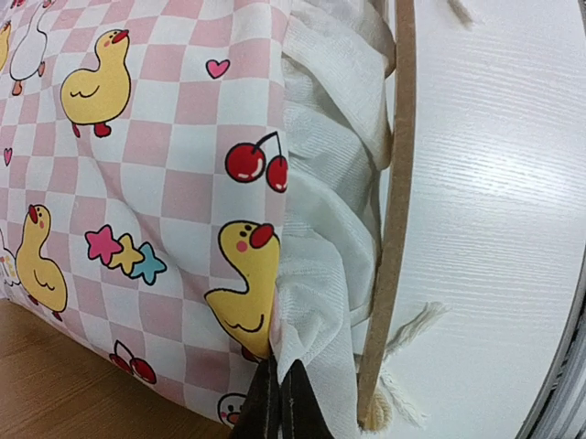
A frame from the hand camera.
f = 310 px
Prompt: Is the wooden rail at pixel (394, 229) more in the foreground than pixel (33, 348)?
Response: Yes.

